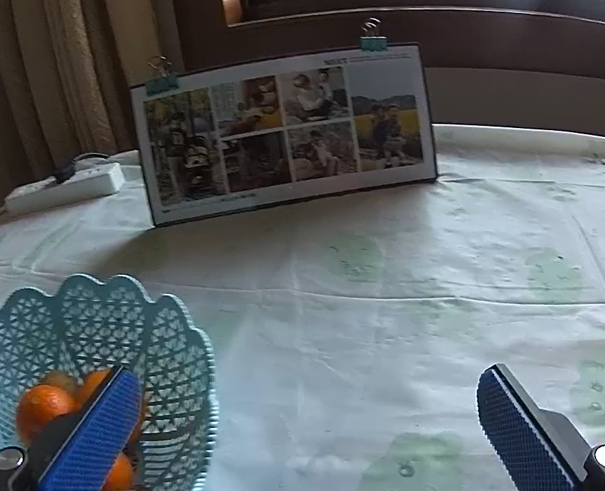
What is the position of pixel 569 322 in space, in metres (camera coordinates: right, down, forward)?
(0.173, 0.049, 0.230)

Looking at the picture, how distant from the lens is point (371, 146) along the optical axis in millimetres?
409

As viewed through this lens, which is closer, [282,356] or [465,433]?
[465,433]

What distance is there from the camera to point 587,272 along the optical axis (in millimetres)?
265

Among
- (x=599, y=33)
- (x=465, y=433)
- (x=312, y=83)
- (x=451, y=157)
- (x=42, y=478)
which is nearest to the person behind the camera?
(x=42, y=478)

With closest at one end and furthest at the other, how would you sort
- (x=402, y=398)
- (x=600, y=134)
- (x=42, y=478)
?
(x=42, y=478) → (x=402, y=398) → (x=600, y=134)

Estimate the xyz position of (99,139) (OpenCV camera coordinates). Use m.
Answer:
(-0.412, -0.216, 0.764)

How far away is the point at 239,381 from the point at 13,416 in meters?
0.155

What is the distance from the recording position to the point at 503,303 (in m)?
0.255

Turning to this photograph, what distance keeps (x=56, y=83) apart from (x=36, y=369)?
29.06 inches

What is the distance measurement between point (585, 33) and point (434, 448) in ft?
2.621

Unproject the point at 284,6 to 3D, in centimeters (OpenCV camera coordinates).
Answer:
(-4.2, -52.8, 82.4)

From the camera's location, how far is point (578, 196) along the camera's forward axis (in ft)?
1.169

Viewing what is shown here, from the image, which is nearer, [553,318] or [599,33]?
[553,318]

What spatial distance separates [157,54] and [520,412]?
884 millimetres

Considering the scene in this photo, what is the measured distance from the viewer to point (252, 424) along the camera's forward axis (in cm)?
20.5

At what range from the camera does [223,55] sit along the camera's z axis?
80.5 centimetres

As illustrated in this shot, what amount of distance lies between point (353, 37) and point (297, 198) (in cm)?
48.3

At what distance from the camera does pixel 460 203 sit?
374mm

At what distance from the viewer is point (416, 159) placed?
1.365ft

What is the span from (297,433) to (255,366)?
5.5 centimetres

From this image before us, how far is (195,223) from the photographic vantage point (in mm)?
407

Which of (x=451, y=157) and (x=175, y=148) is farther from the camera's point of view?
(x=451, y=157)
